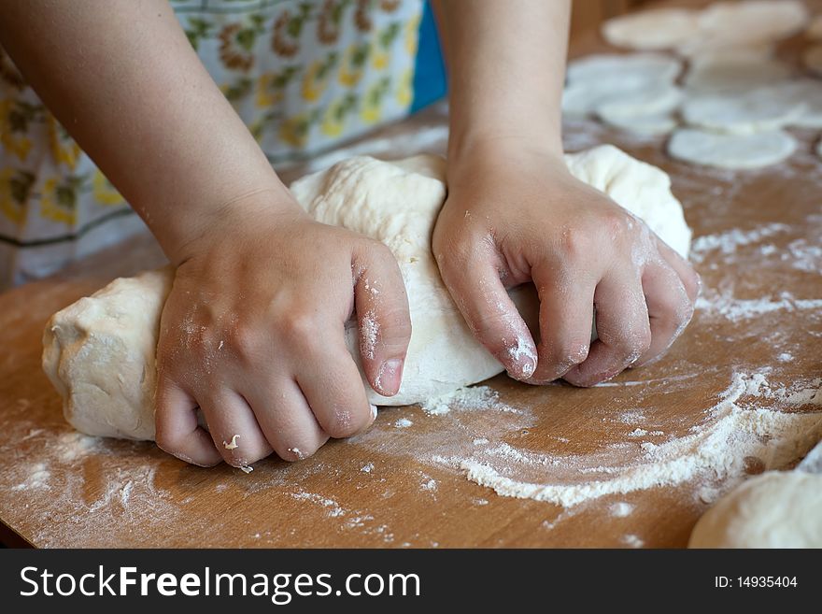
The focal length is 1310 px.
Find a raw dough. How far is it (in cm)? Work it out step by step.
Location: (351, 201)
Edges: (48, 374), (669, 182)
Apparent size = √((669 − 48)² + (374 − 182)²) = 650 px
Actual size ≈ 33.0 cm
Distance = focal length × actual size / apparent size = 1310 × 33.0 / 650 = 66.5 cm
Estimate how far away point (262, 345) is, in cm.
59.9
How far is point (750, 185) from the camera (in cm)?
85.8
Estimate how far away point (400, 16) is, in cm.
97.1
